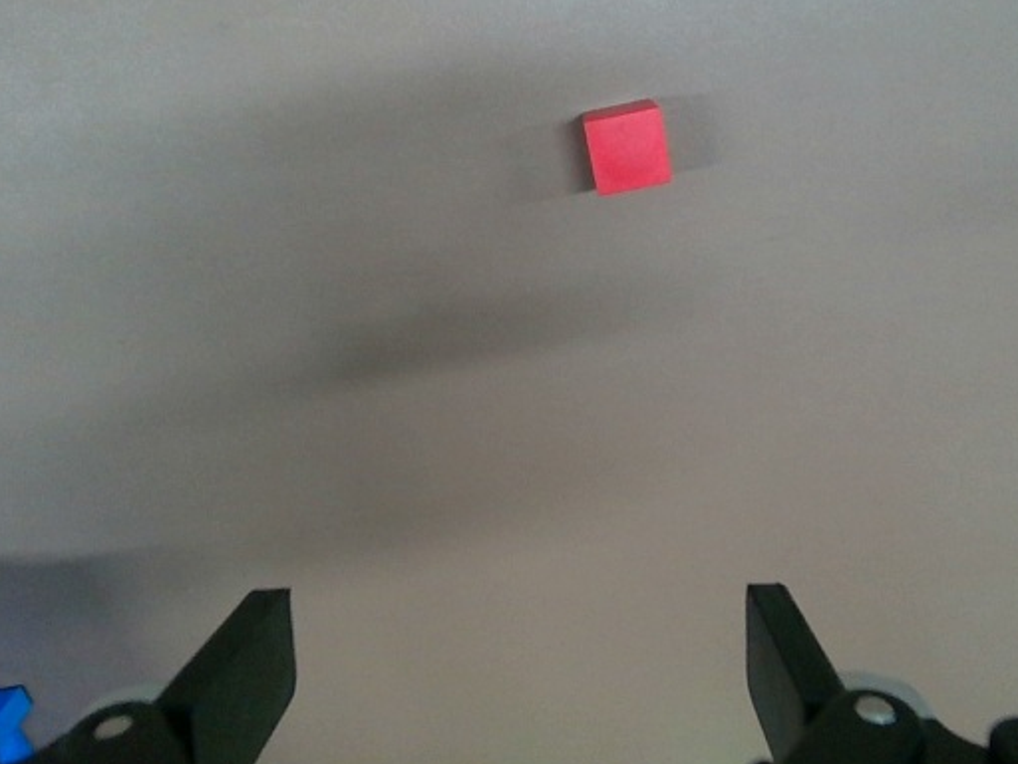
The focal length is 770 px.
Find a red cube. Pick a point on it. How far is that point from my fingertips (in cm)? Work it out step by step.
Where the fingertips would meet: at (520, 597), depth ≈ 16.4 cm
Red cube: at (627, 140), depth ≈ 35.6 cm
Forward = object depth - fingertip depth = 35.6 - 16.4 = 19.2 cm
Right of the fingertips ≈ 3.7 cm
Down from the fingertips ≈ -14.2 cm
Total distance = √(forward² + right² + down²) = √(19.2² + 3.7² + (-14.2)²) = 24.2 cm
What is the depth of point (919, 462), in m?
0.459
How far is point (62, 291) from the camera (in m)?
0.411
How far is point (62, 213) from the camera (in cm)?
39.5
